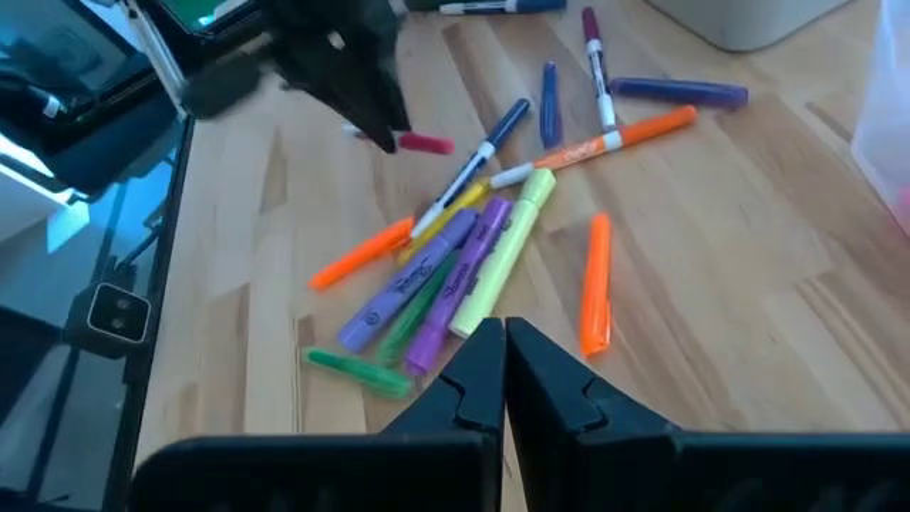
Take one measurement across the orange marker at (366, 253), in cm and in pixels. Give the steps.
Physical size ≈ 8.7 cm
Endpoints: (312, 287), (412, 225)
Size in the image = √((412 - 312)² + (287 - 225)²) = 118 px
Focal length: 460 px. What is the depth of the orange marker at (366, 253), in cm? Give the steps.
Depth = focal length × physical size / size in the image = 460 × 8.7 / 118 = 33.9 cm
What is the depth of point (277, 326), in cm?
33.4
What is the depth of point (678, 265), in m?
0.248
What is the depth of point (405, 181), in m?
0.363
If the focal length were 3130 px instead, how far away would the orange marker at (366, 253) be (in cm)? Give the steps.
Depth = focal length × physical size / size in the image = 3130 × 8.7 / 118 = 230.8 cm
